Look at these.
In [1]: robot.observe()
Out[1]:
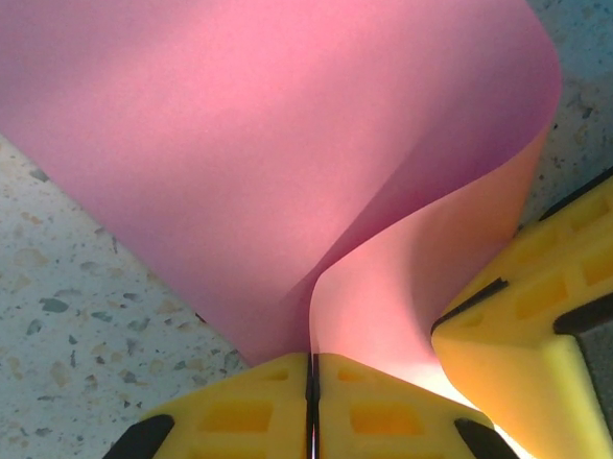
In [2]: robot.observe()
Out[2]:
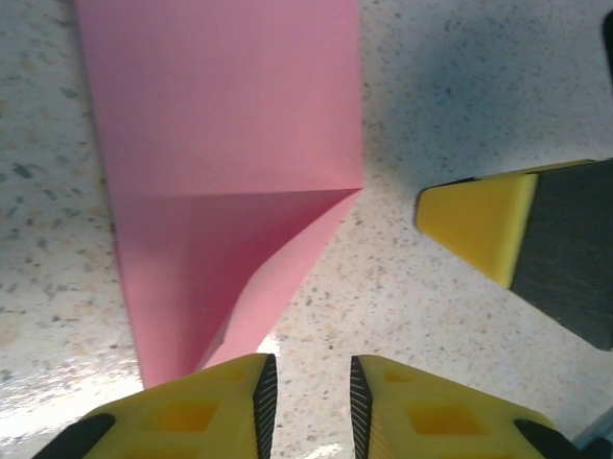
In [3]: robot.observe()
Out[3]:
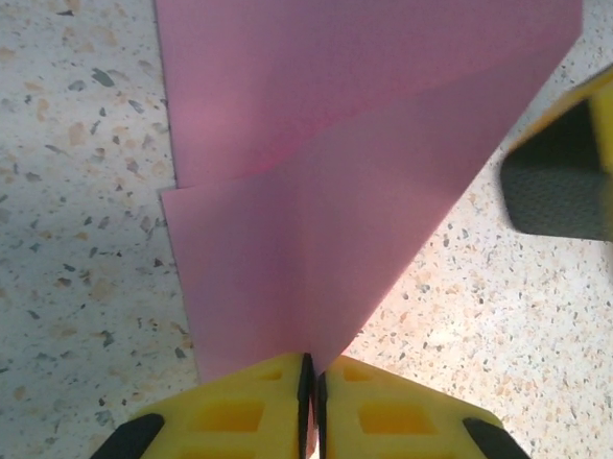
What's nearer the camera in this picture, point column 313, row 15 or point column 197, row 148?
point column 197, row 148
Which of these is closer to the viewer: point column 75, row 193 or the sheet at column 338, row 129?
point column 75, row 193
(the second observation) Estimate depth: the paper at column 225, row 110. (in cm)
14.6
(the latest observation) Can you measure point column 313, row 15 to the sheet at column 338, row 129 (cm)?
3.7
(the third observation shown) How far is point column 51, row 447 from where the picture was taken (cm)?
8.8
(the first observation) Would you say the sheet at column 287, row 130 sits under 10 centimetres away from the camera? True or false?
True.
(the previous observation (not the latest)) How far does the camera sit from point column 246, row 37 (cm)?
14.7
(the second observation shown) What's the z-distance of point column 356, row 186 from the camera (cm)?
18.5
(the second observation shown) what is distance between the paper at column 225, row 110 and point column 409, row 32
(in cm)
10.3
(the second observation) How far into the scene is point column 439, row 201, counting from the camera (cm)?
14.0
